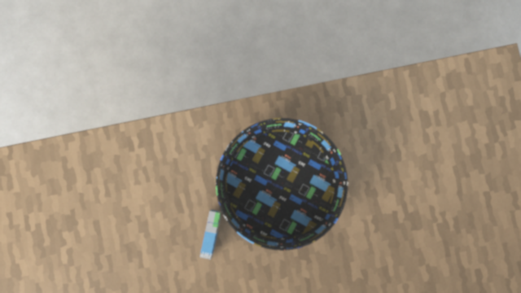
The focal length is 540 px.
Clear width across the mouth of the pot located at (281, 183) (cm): 21.8 cm
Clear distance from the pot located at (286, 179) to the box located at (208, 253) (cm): 1.4 cm
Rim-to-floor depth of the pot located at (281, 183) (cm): 10.7 cm
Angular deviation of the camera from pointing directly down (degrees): 4 deg
